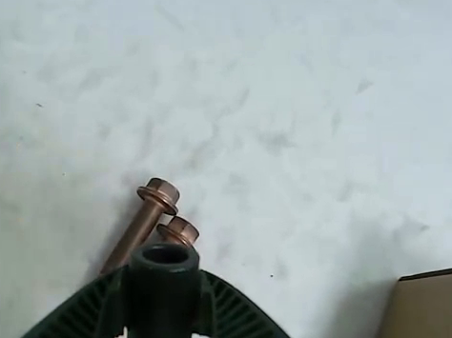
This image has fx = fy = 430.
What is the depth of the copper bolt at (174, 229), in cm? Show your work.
Real size ≈ 1.7 cm
Edges: (161, 223), (195, 240)
Apparent size = √((195 - 161)² + (240 - 223)²) = 38 px
Distance = focal length × real size / apparent size = 430 × 1.7 / 38 = 19.2 cm
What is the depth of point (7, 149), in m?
0.195
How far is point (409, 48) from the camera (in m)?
0.249
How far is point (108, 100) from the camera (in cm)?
20.8
